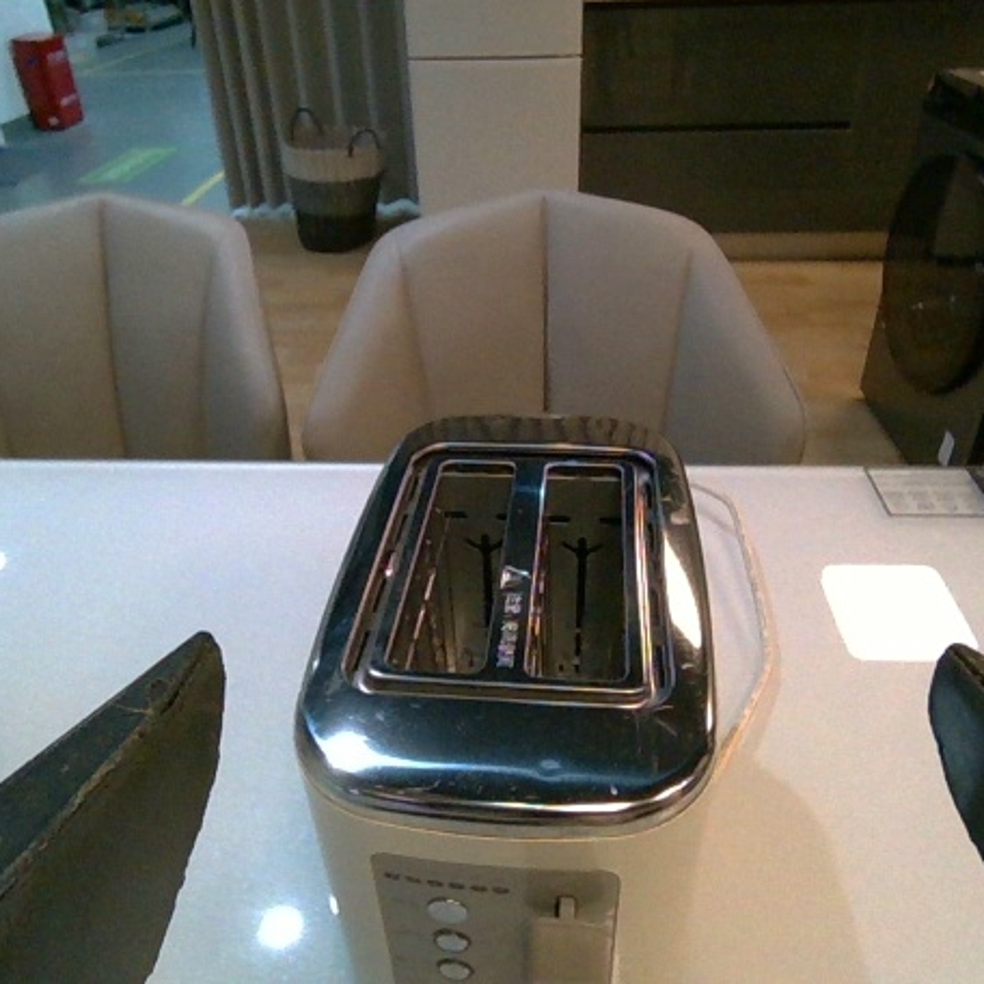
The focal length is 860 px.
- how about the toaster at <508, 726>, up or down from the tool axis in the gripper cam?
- Go down to aim at the toaster at <508, 726>.
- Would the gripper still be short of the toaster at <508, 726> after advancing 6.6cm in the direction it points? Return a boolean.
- true
